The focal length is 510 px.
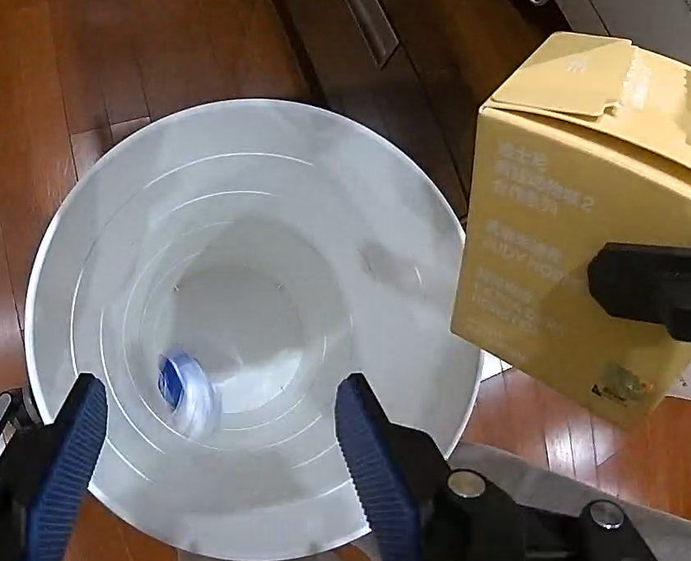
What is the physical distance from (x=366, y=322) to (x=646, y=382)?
0.322 meters

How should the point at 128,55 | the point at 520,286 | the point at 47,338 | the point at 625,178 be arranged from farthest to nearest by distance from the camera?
the point at 128,55 → the point at 47,338 → the point at 520,286 → the point at 625,178

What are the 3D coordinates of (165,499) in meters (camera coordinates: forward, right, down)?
(0.273, -0.103, 0.135)

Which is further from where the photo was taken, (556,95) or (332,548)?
(332,548)

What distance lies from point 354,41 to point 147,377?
1.688 ft

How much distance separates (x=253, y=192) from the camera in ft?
1.273

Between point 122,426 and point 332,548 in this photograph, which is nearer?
point 332,548

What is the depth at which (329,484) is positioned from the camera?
329mm

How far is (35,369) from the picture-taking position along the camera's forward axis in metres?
0.230

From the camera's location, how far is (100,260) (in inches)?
12.42

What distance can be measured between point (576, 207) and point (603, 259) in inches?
0.52

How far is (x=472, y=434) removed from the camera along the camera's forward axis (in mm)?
859

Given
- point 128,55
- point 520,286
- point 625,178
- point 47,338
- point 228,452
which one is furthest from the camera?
point 128,55

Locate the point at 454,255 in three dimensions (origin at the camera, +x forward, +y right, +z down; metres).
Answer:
(0.326, 0.072, -0.016)

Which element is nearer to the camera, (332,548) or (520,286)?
(520,286)

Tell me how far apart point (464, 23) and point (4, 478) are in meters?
0.727

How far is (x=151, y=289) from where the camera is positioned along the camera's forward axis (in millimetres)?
420

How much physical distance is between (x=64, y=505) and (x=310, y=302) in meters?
0.407

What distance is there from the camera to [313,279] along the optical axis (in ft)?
1.553

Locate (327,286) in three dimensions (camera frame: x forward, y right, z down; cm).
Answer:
(46.6, -1.7, 0.6)

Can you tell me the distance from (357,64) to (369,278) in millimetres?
391

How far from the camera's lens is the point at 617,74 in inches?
4.32

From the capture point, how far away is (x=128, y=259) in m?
0.365
